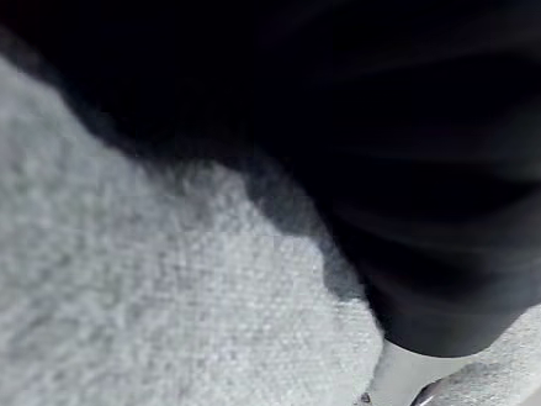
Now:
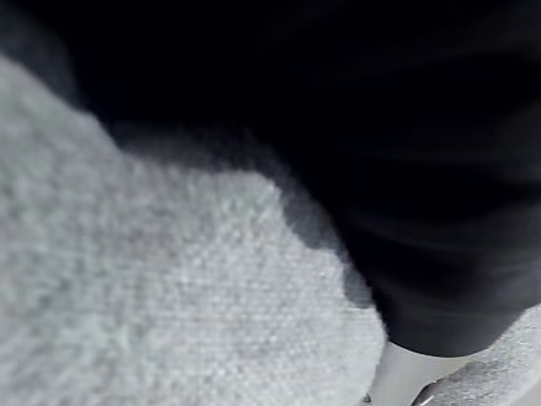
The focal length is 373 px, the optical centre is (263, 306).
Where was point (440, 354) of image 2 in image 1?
on the gripper
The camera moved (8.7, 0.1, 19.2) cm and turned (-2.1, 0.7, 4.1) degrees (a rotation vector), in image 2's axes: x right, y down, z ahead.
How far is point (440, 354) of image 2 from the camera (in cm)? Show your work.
In image 1: it moves with the camera, so can't triangulate
Depth by eye ≈ 8.2 cm
